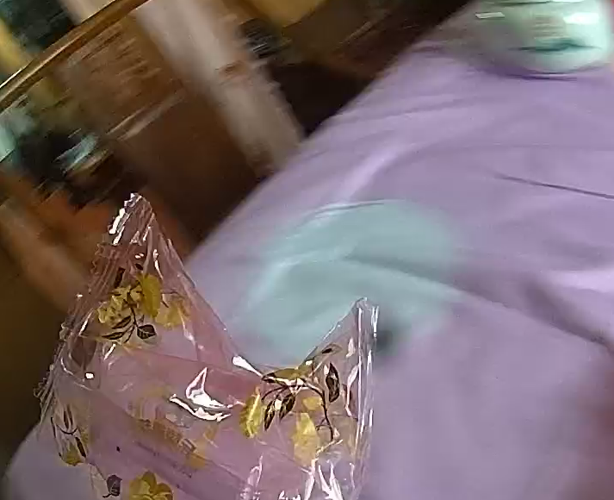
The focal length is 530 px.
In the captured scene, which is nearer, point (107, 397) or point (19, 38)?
point (107, 397)

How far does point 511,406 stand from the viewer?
0.799ft

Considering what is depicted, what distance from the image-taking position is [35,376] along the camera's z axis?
159.9cm

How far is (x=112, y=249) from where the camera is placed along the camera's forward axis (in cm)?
15.8

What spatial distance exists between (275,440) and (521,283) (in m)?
0.216

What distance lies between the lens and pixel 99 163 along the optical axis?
318.1 cm

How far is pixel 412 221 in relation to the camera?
0.370 metres

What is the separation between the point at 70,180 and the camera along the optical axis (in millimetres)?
3361

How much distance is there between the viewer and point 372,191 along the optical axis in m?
0.412

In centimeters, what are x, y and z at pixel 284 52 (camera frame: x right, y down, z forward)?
(-6.4, -72.8, 184.1)

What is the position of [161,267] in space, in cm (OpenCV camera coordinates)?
(-4.3, 0.4, 15.4)

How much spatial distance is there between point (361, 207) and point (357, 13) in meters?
1.745

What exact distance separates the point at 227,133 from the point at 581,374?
2.621ft

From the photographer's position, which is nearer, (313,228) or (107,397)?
(107,397)

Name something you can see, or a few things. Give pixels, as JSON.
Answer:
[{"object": "clear flowered plastic bag", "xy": [213, 400]}]

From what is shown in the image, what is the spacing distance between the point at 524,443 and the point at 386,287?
0.451 feet

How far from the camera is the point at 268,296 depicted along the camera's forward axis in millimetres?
370

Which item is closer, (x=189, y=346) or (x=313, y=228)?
(x=189, y=346)
